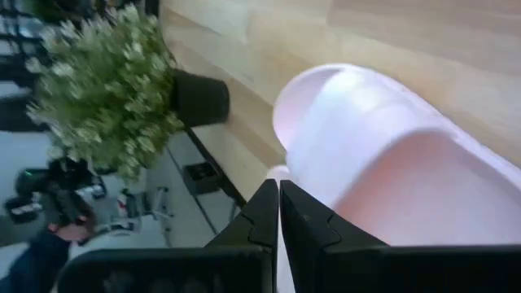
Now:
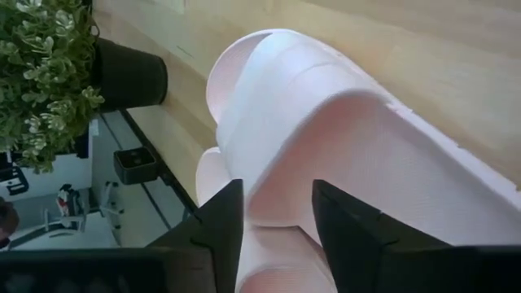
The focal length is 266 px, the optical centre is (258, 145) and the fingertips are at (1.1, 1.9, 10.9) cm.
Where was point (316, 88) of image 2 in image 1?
[387, 124]
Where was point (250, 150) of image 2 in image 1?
[324, 175]
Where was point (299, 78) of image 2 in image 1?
[369, 115]
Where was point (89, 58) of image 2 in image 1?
[170, 88]
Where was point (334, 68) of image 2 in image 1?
[402, 107]
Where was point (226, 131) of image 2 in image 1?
[297, 158]
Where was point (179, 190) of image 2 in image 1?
[240, 200]
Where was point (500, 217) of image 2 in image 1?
out of view
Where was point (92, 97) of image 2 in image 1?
[174, 122]
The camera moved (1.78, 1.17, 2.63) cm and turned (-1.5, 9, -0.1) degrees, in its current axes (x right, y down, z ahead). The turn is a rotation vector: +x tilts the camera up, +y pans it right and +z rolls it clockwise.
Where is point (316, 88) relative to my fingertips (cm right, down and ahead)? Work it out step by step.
Match in image 1: (387, 124)
Lens distortion: small
Without the rotation = (387, 124) rotated by (1.5, -9, 0.1) degrees = (339, 119)
Shift in y = 119 − 88 = 31 px
Pixels from centre = 119 − 145 = -26 px
Depth = (focal length × move down − pixels from centre × move ahead) ÷ shift = (266 × 1.17 − (-26) × 2.63) ÷ 31 = (311.22 − (-68.38)) ÷ 31 = 379.6 ÷ 31 = 12.2 cm
Right of the camera = (x − centre x) × depth ÷ focal length = (316 − 258) × 12.2 ÷ 266 = 2.7 cm
Down from the camera = (y − centre y) × depth ÷ focal length = (88 − 145) × 12.2 ÷ 266 = -2.6 cm
Offset = (right, down, depth) − fingertips = (2.7, -2.6, 12.2) − (1.1, 1.9, 10.9) = (1.6, -4.5, 1.3) cm
Between the fingers? no
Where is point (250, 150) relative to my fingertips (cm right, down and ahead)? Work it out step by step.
Match in image 1: (324, 175)
Lens distortion: small
Without the rotation = (324, 175) rotated by (1.5, -9, 0.1) degrees = (281, 167)
Shift in x = 281 − 250 = 31 px
Pixels from centre = 281 − 258 = 23 px
Depth = (focal length × move right − pixels from centre × move ahead) ÷ shift = (266 × 1.78 − 23 × 2.63) ÷ 31 = (473.48 − 60.49) ÷ 31 = 412.99 ÷ 31 = 13.3 cm
Right of the camera = (x − centre x) × depth ÷ focal length = (250 − 258) × 13.3 ÷ 266 = -0.4 cm
Down from the camera = (y − centre y) × depth ÷ focal length = (150 − 145) × 13.3 ÷ 266 = 0.2 cm
Offset = (right, down, depth) − fingertips = (-0.4, 0.2, 13.3) − (1.1, 1.9, 10.9) = (-1.5, -1.7, 2.4) cm
Between the fingers? no
